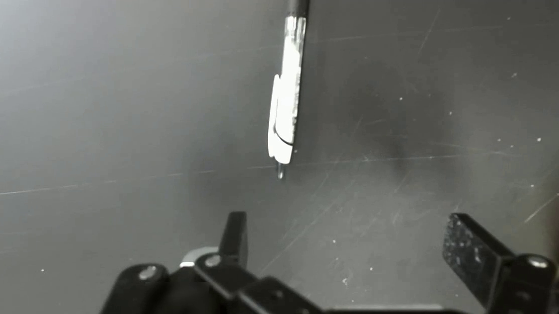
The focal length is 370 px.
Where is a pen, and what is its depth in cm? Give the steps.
Position in the image: (285, 98)
Edges: (272, 87), (299, 90)
Span in the image = √((299 - 272)² + (90 - 87)²) = 27 px
Actual span ≈ 1.5 cm
Depth = focal length × actual span / span in the image = 370 × 1.5 / 27 = 20.6 cm
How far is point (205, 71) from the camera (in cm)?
21.0
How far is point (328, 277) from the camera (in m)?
0.24
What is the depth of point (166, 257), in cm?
24.2
